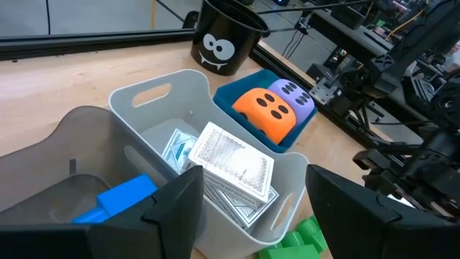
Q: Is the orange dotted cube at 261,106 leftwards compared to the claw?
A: no
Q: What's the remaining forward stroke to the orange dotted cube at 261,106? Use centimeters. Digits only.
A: 20.6
